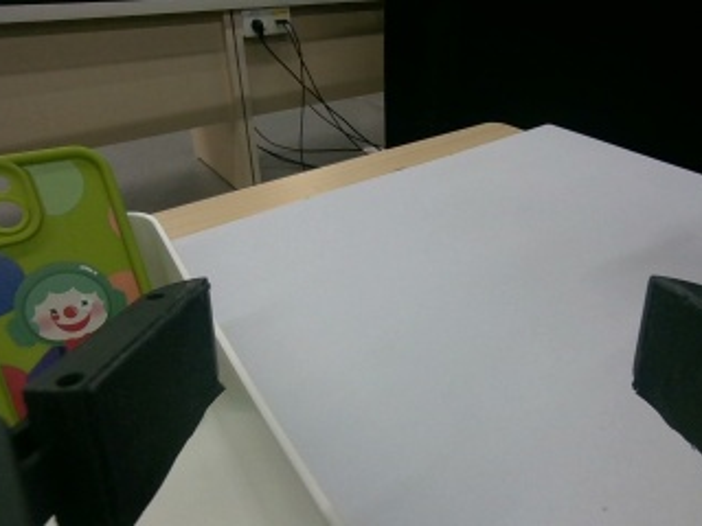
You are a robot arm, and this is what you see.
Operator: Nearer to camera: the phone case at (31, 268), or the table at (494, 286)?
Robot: Should be the phone case.
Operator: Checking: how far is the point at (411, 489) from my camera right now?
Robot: About 23 centimetres.
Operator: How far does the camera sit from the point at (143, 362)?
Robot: Depth: 7 centimetres.
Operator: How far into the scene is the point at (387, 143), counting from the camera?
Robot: I'd estimate 158 centimetres.
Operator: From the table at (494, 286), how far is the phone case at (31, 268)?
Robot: Estimated: 29 centimetres.
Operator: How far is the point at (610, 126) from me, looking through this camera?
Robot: That's 114 centimetres.
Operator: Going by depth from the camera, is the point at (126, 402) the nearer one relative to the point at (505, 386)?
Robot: Yes.
